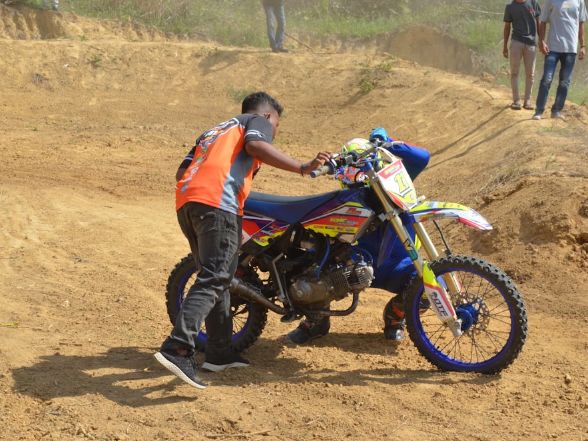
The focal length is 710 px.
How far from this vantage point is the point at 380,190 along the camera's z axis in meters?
4.28

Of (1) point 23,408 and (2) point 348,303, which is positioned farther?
(2) point 348,303

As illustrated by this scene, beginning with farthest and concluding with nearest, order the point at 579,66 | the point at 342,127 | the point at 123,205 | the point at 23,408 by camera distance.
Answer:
the point at 579,66
the point at 342,127
the point at 123,205
the point at 23,408

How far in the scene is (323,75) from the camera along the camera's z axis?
1509 centimetres

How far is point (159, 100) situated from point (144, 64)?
144cm

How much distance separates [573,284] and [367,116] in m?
7.90

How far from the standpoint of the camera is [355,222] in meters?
4.37

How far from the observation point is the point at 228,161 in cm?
409

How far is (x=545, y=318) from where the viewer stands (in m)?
5.63

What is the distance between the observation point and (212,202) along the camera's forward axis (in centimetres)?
401

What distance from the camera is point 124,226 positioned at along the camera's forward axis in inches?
305

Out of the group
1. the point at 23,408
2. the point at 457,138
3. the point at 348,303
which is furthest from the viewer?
the point at 457,138

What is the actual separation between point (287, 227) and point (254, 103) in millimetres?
809

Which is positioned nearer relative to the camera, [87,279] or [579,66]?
[87,279]

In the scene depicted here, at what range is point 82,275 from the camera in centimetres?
627

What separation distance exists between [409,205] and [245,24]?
598 inches

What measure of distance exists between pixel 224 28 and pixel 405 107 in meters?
7.02

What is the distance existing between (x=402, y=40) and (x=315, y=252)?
15.8 m

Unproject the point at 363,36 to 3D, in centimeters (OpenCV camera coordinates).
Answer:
(193, -507, 1950)

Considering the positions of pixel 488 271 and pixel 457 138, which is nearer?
pixel 488 271

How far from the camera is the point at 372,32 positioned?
19624mm

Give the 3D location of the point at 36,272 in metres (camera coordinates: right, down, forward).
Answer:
(-2.28, 0.46, 6.27)

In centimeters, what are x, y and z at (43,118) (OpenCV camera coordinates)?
(-475, -194, 1344)
